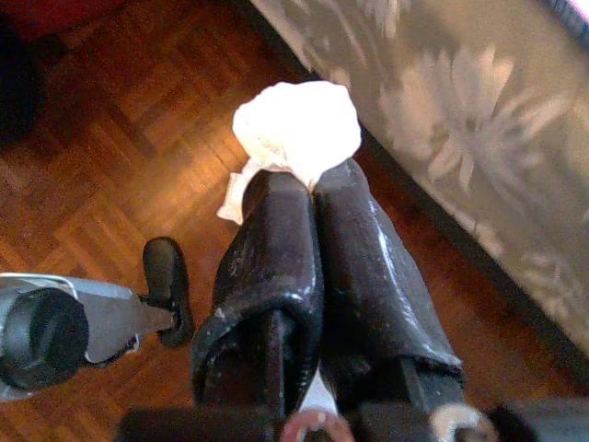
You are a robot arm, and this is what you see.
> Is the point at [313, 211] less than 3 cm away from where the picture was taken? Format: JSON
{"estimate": false}
